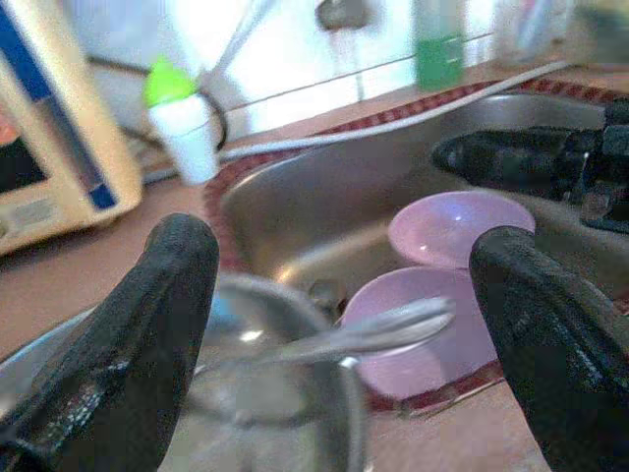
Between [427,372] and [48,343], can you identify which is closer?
[48,343]

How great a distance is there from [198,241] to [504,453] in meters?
0.134

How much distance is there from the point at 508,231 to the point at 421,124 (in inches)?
15.96

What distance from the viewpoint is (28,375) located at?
19.6 centimetres

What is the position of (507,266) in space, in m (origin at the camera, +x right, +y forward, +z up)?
(0.040, 0.083, -0.006)

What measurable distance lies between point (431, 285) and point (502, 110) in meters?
0.264

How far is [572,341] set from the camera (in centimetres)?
6.5

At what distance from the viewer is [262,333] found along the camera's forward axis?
0.199 meters

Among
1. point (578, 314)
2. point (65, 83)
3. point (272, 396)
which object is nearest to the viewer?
point (578, 314)

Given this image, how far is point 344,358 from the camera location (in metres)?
0.163

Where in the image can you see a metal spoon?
(379, 332)

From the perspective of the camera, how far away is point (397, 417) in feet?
0.535

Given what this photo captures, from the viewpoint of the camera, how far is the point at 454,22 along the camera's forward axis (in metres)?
0.475

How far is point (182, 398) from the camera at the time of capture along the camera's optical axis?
76 mm

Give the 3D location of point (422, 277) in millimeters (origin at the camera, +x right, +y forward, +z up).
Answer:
(100, 371, -38)

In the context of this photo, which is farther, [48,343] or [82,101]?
[82,101]

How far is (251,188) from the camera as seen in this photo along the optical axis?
0.417m

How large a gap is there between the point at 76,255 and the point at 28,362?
14.8 centimetres
